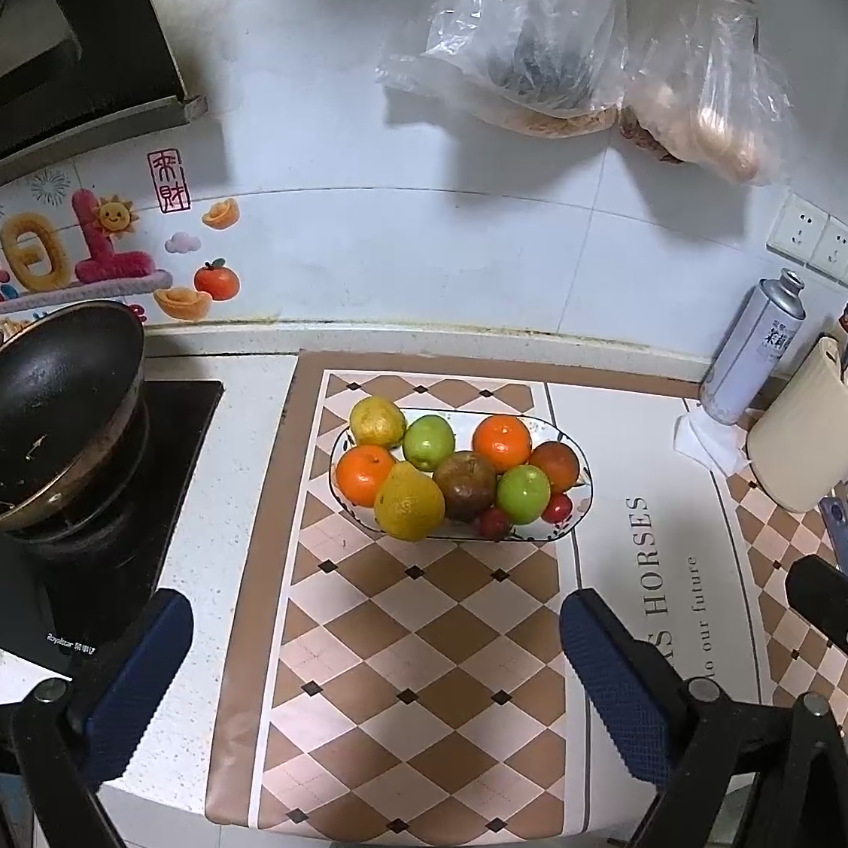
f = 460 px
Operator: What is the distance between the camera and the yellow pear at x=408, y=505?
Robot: About 38.4 centimeters
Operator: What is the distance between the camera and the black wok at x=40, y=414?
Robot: About 47.3 centimeters
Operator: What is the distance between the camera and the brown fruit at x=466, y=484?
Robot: About 41.2 centimeters
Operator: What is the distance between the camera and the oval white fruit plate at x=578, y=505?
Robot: About 43.9 centimeters
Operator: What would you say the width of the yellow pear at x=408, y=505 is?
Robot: About 6.1 centimeters
